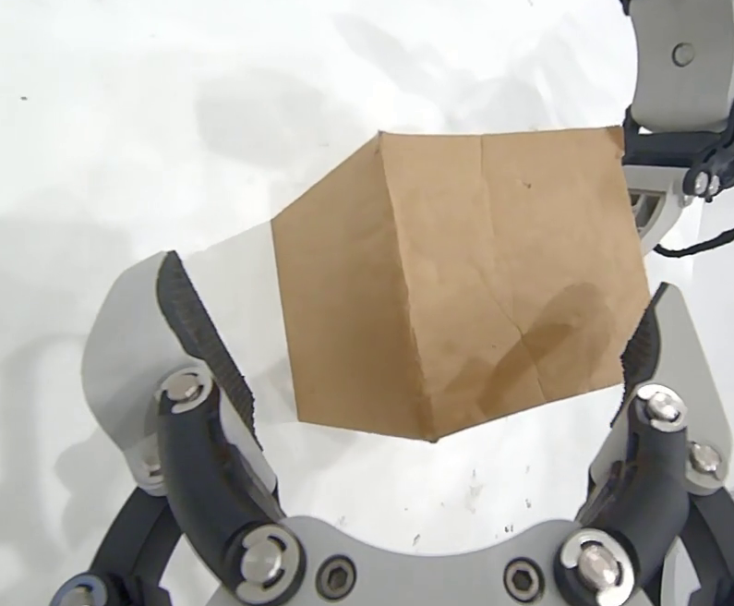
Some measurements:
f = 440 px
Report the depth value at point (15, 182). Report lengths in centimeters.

13.6

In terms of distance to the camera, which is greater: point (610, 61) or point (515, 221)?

point (610, 61)

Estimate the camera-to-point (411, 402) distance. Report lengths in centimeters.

11.1

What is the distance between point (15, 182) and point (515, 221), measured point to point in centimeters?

14.7

